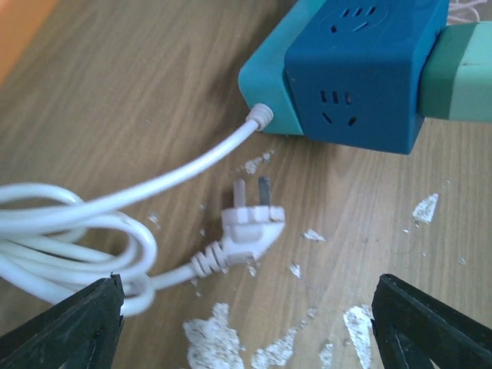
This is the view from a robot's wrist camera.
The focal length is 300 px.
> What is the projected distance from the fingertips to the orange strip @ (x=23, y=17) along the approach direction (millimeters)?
146mm
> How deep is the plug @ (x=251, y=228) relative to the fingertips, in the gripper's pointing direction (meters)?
0.058m
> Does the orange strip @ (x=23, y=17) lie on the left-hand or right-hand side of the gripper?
Left
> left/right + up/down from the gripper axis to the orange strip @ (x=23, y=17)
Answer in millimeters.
141mm left, 88mm up
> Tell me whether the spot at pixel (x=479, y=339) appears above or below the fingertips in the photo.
Below
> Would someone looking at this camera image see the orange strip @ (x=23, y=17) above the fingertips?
Yes
